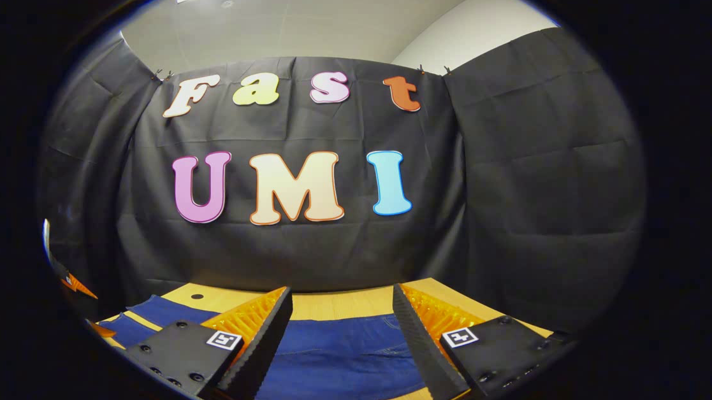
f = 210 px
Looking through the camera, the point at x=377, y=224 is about 79.8 cm away.
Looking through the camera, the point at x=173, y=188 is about 61.4 cm away.
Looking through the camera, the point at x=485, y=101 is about 79.8 cm away.
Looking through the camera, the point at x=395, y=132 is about 88.8 cm away.
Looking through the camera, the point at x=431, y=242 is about 87.5 cm away.
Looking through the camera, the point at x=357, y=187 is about 80.5 cm away.
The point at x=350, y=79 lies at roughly 91.5 cm from the camera.
